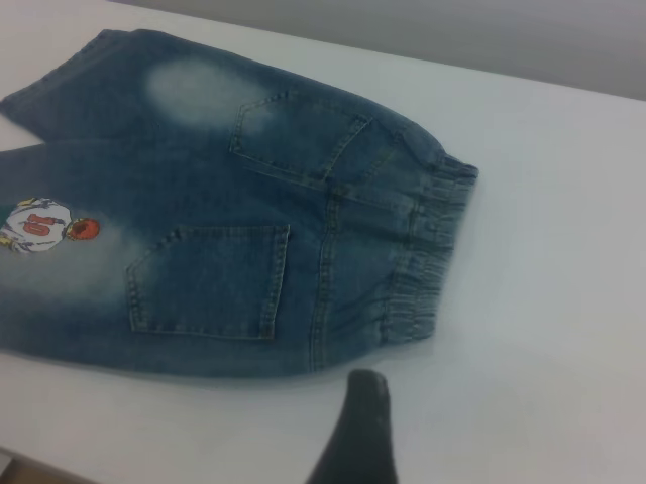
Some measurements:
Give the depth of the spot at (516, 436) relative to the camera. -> 438 mm
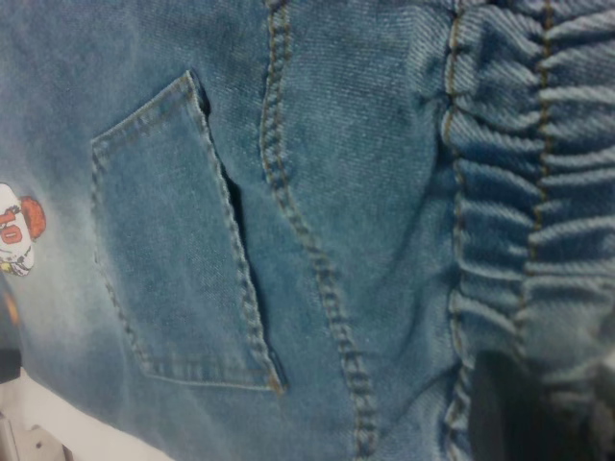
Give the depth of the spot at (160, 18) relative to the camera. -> 210 mm
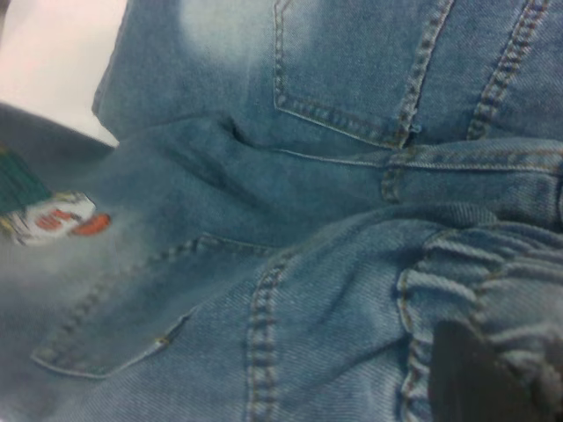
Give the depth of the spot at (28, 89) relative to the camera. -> 716 mm
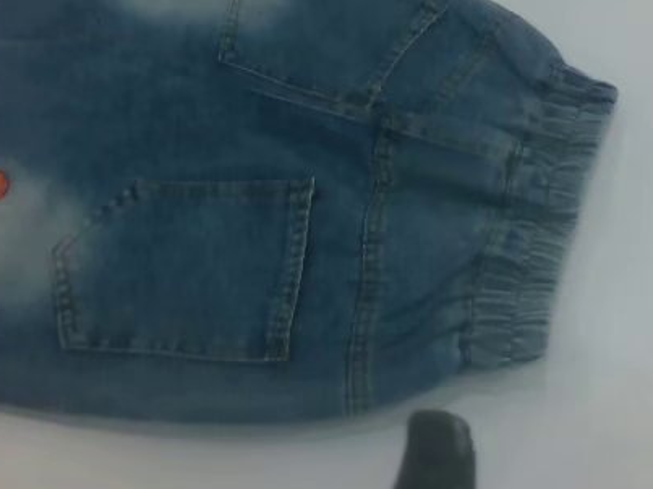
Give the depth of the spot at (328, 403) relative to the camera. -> 473 mm
